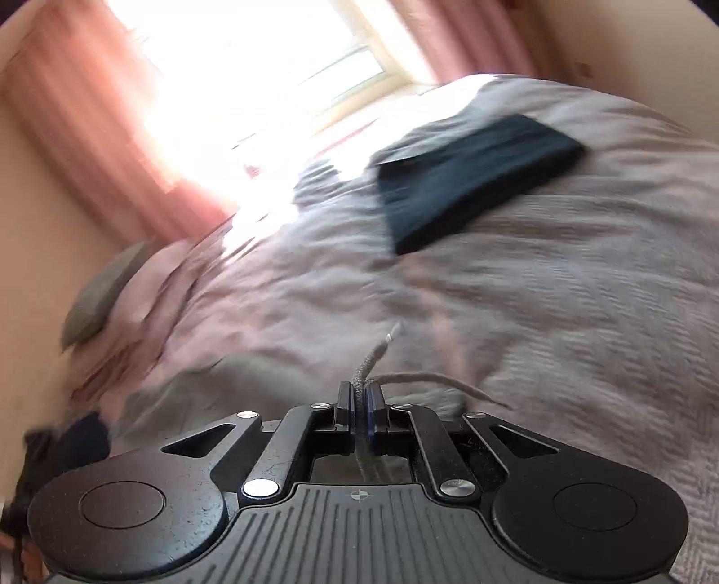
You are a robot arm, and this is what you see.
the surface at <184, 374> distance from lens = 48.3 centimeters
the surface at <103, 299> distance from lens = 78.3 centimeters
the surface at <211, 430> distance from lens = 8.0 centimeters
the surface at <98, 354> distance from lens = 80.5 centimeters
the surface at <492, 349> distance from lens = 22.3 centimeters
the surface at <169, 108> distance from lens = 132.7 centimeters
